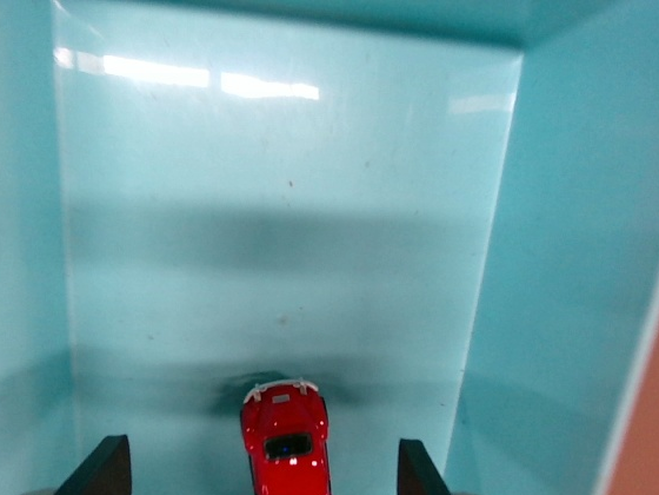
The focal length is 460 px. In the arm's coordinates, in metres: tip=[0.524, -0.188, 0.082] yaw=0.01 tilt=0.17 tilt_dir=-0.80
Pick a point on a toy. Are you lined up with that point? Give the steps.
Toy: at (284, 413)
Going straight down, the gripper lands at: (257, 358)
Gap right in the picture ≈ 0.012 m
Gap up in the picture ≈ -0.020 m
Picture right, in the arm's axes = (cos(yaw), sin(yaw)) = (cos(0.01), sin(0.01)) = (1.000, 0.010)
Picture up, in the arm's axes = (-sin(yaw), cos(yaw)) = (-0.010, 1.000)
Move = gap right * picture right + gap up * picture up = 0.012 * (1.000, 0.010) + (-0.020) * (-0.010, 1.000) = (0.012, -0.020) m
Target = tip + move = (0.524, -0.188) + (0.012, -0.020) = (0.536, -0.208) m
Distance to move = sqrt(0.012^2 + (-0.020)^2) = 0.023 m
Lined up (within 0.02 m)? 0.023 >= 0.02, so no
